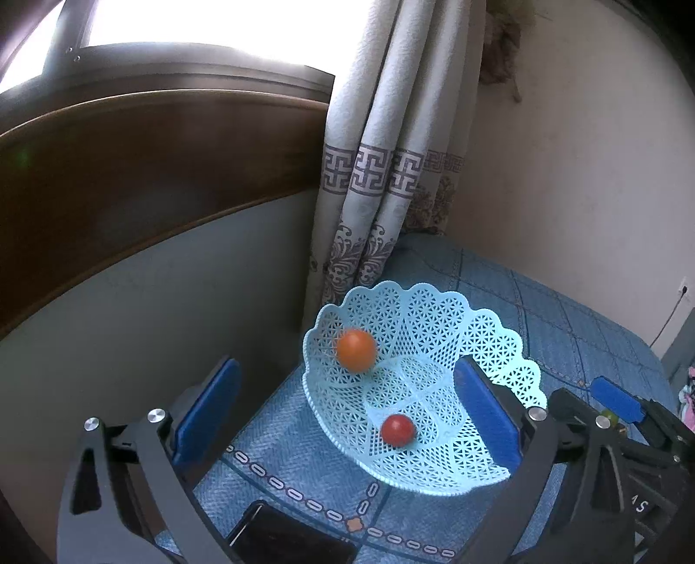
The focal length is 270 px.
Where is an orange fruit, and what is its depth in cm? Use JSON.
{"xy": [355, 347], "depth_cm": 21.7}
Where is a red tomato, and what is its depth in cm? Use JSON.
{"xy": [399, 431], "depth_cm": 17.9}
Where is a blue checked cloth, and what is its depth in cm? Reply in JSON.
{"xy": [281, 461], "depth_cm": 16.1}
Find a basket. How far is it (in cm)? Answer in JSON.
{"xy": [423, 328], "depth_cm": 28.2}
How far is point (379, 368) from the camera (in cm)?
25.1
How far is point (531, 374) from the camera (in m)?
0.20
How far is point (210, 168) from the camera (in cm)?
18.3
